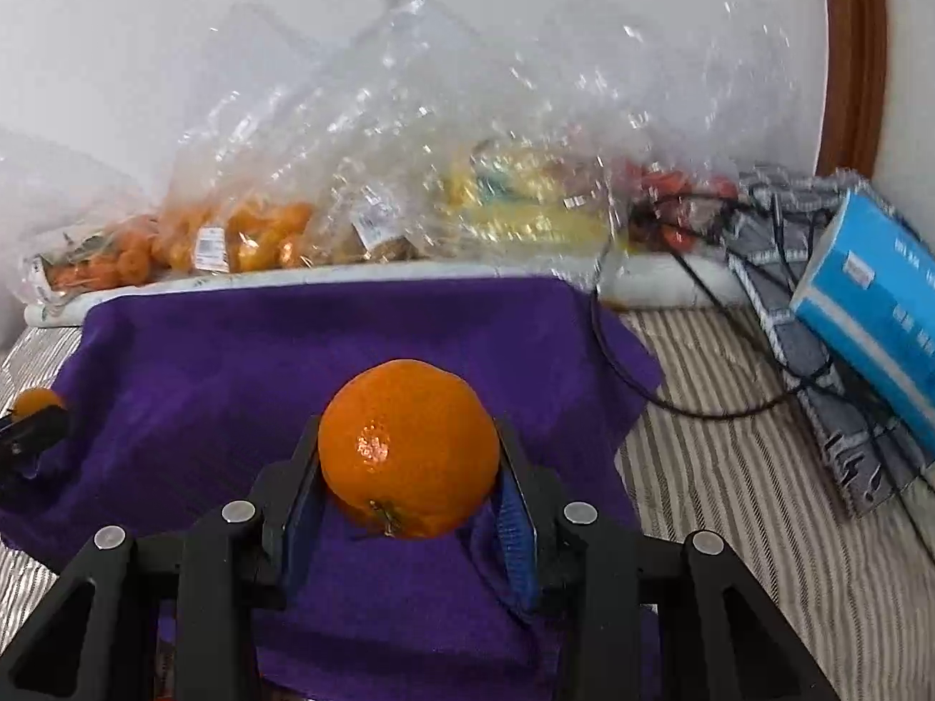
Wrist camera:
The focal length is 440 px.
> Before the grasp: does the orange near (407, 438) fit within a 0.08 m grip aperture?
yes
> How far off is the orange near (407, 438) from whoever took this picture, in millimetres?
91 mm
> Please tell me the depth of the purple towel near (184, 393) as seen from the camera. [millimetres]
258 mm
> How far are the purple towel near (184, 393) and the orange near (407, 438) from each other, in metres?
0.223 m
